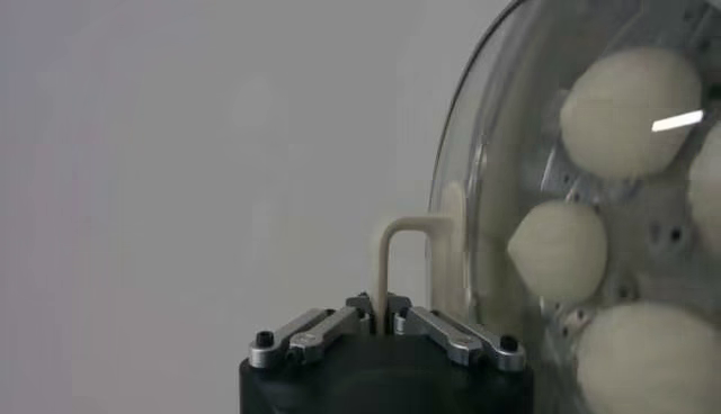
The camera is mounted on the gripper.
Input: Between the point at <297, 66> and the point at <588, 244>, what's closest to the camera? Return JSON.
Output: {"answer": "point at <588, 244>"}
Input: So how far away from us is the point at <160, 119> in this picture (inches)? Round it. Return JSON.
Output: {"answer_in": 21}
Input: what depth is the point at <201, 122> at
(Unit: inches) Round it. Return JSON.
Output: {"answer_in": 21}
Input: From the camera, how far is the point at <376, 53> (inches)? Round it. Return JSON.
Output: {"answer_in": 21}
Input: Quick one: depth of the point at <410, 257> (inches)? Round it. Return JSON.
Output: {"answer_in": 22}
